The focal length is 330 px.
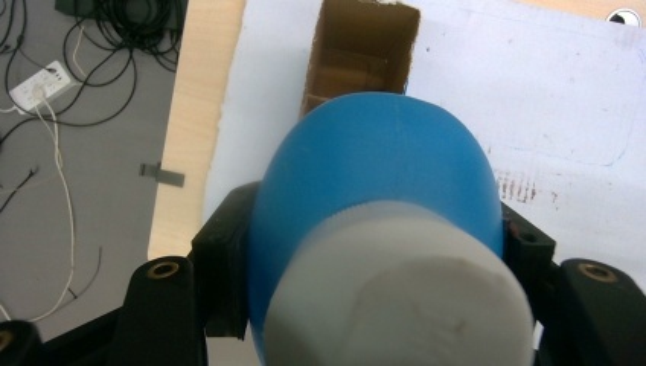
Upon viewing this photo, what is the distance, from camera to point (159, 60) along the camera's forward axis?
3.770 ft

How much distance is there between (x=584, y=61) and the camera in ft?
1.58

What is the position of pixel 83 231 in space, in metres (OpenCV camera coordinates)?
(-0.882, 0.175, 1.203)

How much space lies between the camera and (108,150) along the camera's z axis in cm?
118.0

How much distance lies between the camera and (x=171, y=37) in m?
1.14

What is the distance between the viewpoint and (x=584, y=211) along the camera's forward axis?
0.50m

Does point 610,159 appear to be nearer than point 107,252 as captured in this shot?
Yes

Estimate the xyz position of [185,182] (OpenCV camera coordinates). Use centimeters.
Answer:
(-22.0, -0.2, 52.4)

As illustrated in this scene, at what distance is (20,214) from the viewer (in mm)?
1202

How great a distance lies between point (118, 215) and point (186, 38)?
36.95 inches

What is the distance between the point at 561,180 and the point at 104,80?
1363 mm

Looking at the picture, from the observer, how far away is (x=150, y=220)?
3.922 ft

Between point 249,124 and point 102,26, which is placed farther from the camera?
point 102,26

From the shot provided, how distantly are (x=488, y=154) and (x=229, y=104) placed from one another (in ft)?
1.31

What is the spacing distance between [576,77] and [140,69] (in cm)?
124.1

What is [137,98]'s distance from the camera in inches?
45.82

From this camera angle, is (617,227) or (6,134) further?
(6,134)
